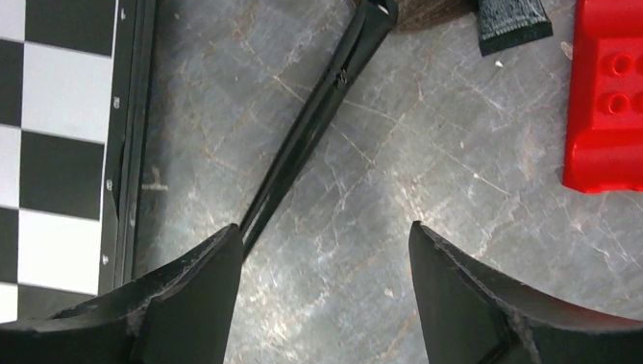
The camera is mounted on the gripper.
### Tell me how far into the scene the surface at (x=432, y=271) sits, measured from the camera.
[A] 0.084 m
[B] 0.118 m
B

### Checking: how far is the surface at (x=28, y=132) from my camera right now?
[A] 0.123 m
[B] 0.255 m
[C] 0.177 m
C

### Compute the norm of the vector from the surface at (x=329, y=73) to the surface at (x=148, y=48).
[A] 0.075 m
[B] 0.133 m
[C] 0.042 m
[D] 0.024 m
A

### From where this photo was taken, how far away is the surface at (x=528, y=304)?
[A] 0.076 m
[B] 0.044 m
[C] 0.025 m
A

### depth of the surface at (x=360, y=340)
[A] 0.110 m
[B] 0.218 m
B

